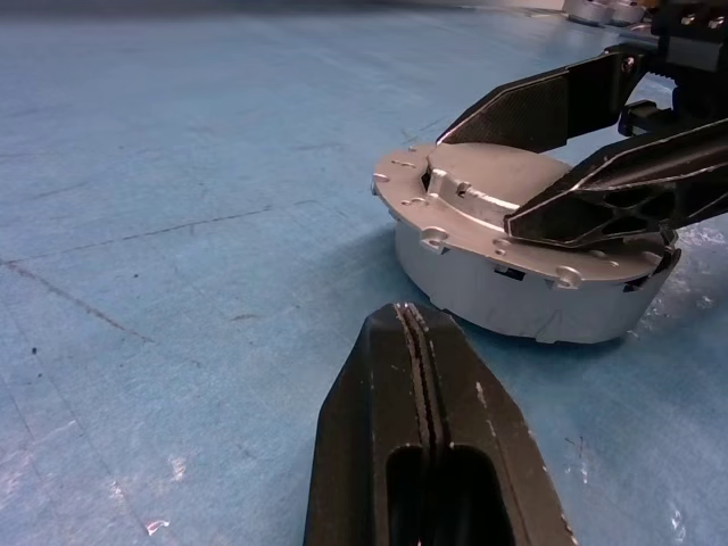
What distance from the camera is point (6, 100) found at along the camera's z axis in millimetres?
234

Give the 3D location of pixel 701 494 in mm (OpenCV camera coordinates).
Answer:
(88, 57, 116)

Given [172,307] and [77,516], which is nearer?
[77,516]

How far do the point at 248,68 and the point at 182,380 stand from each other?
0.934 feet

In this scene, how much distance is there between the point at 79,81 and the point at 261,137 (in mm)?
127

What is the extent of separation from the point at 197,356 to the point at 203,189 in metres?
0.095

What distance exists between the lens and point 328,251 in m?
0.173

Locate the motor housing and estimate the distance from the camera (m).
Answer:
(512, 302), 0.132 m

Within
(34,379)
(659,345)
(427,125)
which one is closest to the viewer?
(34,379)

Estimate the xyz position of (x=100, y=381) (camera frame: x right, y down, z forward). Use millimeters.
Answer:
(-69, 27, 115)

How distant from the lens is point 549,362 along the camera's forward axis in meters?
0.144

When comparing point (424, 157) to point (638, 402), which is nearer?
point (638, 402)

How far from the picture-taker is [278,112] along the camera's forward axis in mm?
277

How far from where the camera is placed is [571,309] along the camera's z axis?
0.130 m

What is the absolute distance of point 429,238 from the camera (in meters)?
0.130

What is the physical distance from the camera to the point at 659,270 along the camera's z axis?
0.130 meters

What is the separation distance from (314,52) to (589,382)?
0.363 metres

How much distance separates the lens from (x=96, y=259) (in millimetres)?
150
